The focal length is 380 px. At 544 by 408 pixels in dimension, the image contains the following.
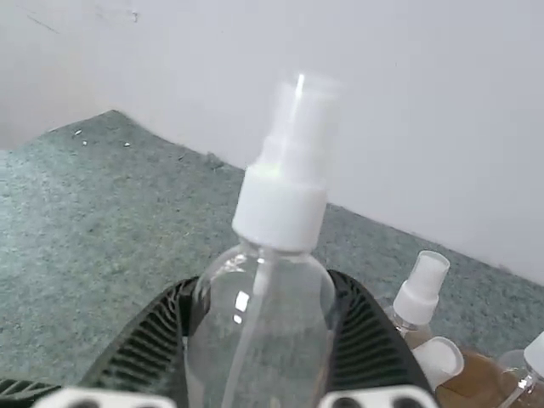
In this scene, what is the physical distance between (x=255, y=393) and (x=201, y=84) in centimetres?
59.8

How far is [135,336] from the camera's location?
96 millimetres

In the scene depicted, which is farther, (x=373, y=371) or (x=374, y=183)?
(x=374, y=183)

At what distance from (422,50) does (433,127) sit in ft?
0.32

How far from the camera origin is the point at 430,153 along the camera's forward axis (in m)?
0.52

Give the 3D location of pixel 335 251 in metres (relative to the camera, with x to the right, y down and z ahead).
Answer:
(0.076, 0.064, 0.525)

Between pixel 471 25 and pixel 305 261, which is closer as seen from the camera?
pixel 305 261

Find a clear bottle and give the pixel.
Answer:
(254, 340)

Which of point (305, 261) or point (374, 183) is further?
point (374, 183)

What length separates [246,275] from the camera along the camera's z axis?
109 millimetres

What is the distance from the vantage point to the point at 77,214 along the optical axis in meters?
0.51

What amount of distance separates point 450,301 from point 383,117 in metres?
0.26

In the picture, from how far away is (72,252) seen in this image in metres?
0.46

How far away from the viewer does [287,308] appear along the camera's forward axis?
0.355 ft

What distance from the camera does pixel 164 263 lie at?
0.46 m

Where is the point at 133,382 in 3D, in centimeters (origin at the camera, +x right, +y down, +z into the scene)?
(-3.2, 3.8, 8.3)

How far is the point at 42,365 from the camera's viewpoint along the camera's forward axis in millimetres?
342

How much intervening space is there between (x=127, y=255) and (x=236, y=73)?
0.32 m
